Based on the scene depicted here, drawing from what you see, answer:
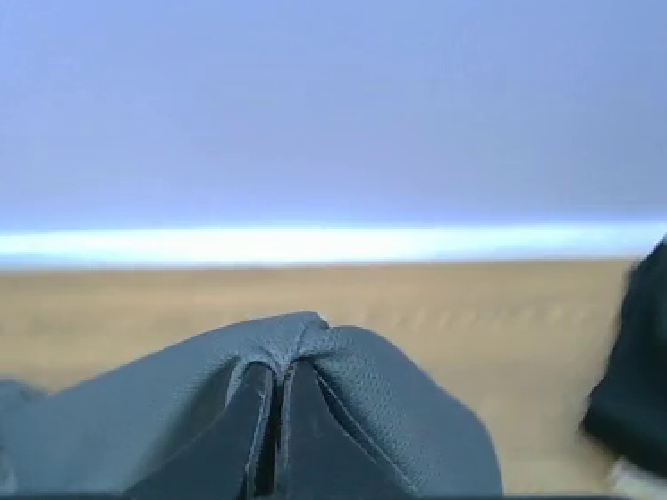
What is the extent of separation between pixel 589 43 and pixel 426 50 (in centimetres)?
10.4

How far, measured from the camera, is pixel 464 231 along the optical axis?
634mm

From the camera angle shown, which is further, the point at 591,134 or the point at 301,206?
the point at 301,206

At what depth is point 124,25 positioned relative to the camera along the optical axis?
0.502m

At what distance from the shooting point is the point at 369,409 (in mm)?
138

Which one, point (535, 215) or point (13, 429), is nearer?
point (13, 429)

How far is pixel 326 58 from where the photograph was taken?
50.2cm

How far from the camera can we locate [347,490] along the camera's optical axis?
8.0cm

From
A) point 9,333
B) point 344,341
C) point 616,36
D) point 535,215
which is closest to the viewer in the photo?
point 344,341

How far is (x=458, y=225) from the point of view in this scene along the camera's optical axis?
639mm

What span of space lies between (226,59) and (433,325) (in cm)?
26.9

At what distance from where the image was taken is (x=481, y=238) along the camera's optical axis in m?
0.625

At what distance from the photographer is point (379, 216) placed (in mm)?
646

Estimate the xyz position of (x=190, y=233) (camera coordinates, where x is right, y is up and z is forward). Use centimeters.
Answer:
(-14.5, 1.7, 70.9)

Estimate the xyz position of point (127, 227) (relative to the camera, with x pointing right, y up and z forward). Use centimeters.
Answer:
(-21.3, 2.3, 72.2)

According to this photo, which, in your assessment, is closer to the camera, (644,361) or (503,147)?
(644,361)

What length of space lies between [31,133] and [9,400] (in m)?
0.348

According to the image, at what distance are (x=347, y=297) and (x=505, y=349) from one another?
144mm

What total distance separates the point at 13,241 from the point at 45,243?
0.147 feet

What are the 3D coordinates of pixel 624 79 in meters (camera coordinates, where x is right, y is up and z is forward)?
(0.196, 0.114, 0.481)

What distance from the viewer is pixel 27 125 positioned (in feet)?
1.997

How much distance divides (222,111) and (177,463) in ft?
1.631

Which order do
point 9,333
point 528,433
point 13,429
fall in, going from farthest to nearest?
point 9,333, point 528,433, point 13,429
